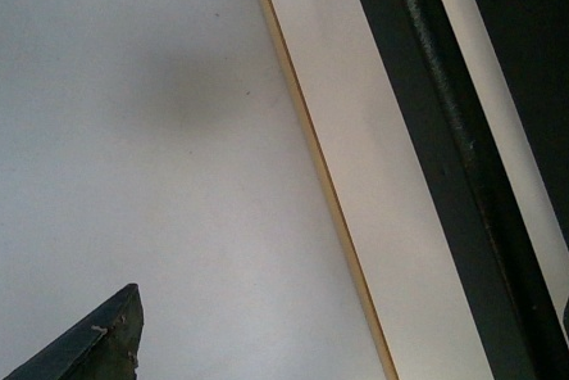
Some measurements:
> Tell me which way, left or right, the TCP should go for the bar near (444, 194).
Right
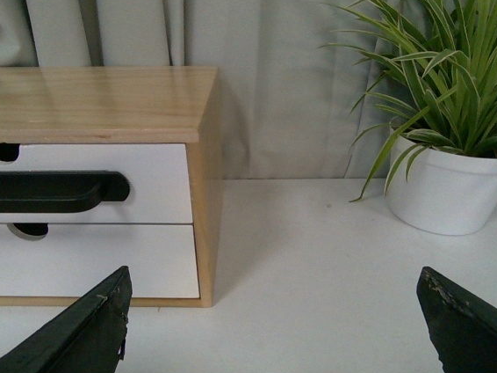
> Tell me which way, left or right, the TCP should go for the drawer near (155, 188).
Left
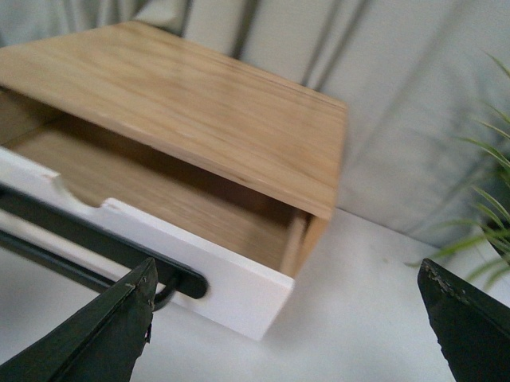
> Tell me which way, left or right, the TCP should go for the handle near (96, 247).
Left
